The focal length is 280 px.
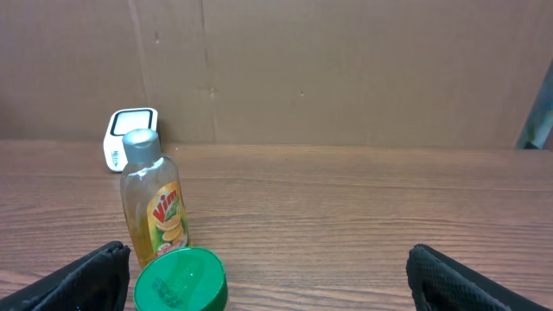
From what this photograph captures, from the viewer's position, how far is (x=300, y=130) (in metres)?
0.621

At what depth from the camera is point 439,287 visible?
0.077 metres

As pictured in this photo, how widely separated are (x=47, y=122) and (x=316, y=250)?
2.324ft

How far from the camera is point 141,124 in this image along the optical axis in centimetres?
54.1

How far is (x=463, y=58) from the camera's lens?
52.7 cm

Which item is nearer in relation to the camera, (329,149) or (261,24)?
(261,24)

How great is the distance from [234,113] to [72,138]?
0.415m

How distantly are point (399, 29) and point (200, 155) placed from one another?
0.457 m

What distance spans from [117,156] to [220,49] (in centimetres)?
28.2

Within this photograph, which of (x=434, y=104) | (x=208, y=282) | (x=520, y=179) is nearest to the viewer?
(x=208, y=282)

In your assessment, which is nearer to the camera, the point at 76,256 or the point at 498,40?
the point at 76,256

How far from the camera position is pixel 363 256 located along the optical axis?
33.5 centimetres

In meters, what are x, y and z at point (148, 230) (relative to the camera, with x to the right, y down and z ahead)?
(-0.123, 0.074, 0.272)

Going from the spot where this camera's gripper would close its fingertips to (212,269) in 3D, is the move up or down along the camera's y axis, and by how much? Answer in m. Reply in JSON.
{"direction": "down", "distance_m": 0.055}

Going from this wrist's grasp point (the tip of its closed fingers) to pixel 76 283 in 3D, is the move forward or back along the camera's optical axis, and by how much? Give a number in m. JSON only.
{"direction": "back", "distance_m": 0.027}

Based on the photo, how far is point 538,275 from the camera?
1.013 ft

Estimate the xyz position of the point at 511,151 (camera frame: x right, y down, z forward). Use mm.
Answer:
(508, -6, 594)

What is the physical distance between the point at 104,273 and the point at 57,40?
2.285ft

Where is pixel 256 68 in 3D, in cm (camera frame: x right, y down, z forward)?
(-3.6, -17.4, 56.9)

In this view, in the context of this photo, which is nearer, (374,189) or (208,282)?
(208,282)

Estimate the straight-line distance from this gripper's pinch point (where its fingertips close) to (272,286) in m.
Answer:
0.230

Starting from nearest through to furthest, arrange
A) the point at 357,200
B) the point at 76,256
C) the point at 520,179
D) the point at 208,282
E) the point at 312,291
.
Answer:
1. the point at 208,282
2. the point at 312,291
3. the point at 76,256
4. the point at 357,200
5. the point at 520,179

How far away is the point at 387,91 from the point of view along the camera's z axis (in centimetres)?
56.6

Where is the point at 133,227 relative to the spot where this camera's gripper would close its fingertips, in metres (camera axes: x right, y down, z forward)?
(-0.138, 0.037, 0.179)

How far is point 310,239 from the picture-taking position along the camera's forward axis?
361 mm

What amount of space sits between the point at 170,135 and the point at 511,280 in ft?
2.096

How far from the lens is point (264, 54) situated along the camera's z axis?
1.822ft
